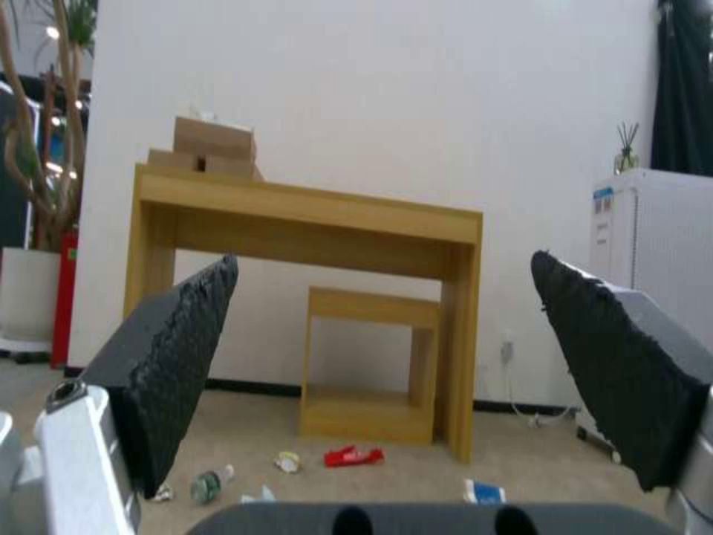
[request] How far off is the small wooden stool at (372, 357) from whoever took this picture in feet?
[reply] 6.7 ft
[request] Roughly how far is the wooden counter at (312, 215) from the small wooden stool at (372, 357) in the actual scene in feet?
[reply] 2.8 ft
[request] What's the distance to the spot at pixel (209, 502) from the camera position in feet?
[reply] 3.4 ft
[request] Do you think the spot at pixel (322, 344) or the wooden counter at (312, 215) is closer to the camera?
[reply] The wooden counter at (312, 215)
[request] How much distance separates the camera from the spot at pixel (509, 472) in feet?
[reply] 4.6 ft
[request] which is nearer, the spot at pixel (525, 264) or the spot at pixel (307, 477)
[reply] The spot at pixel (307, 477)
[request] How far apart are the spot at pixel (322, 344) and the spot at pixel (525, 264) in real space, point to point in feet?
[reply] 4.2 ft
[request] what depth is the spot at pixel (278, 383) at
(in feet)
[reply] 6.4 ft
